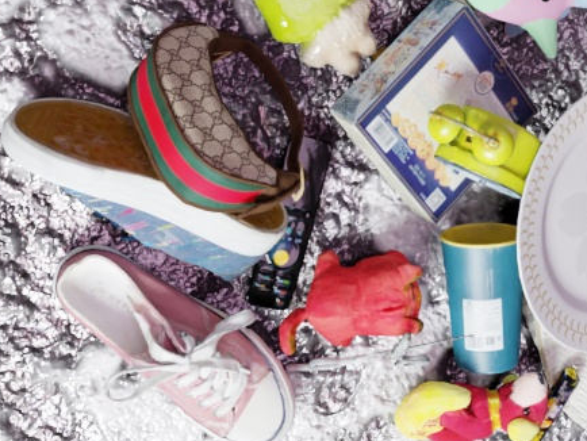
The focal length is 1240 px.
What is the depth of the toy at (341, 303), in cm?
105.3
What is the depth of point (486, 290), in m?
1.073
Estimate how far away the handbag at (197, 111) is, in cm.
99.5
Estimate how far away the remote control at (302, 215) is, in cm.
106.6
